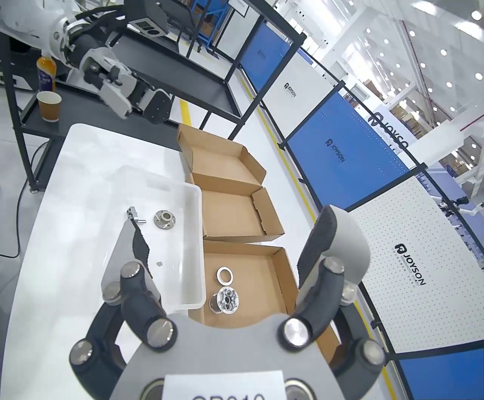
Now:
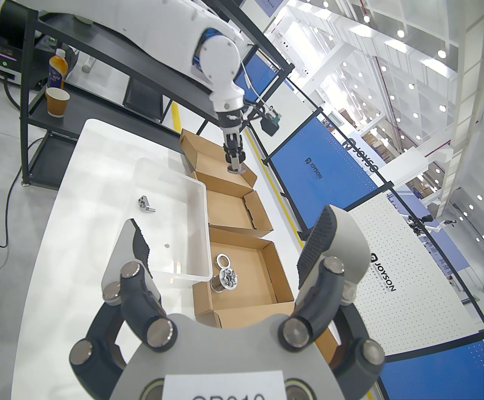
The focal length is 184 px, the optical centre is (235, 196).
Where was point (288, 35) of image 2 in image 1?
[304, 3]
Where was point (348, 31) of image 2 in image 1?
out of view
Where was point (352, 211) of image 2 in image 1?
[379, 198]
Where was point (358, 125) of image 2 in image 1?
[385, 98]
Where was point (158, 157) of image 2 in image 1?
[151, 159]
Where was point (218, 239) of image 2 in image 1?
[219, 249]
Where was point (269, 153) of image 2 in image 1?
[285, 136]
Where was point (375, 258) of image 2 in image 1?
[404, 249]
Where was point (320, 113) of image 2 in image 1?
[342, 87]
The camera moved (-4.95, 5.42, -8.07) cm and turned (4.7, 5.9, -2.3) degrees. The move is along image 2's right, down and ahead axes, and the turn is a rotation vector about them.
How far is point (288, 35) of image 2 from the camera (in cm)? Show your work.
Same point in image 1: (304, 3)
Lens distortion: too large to triangulate
Estimated depth ≈ 496.2 cm
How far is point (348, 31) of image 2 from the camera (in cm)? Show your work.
Same point in image 1: out of view, so can't triangulate
Estimated depth ≈ 395.7 cm
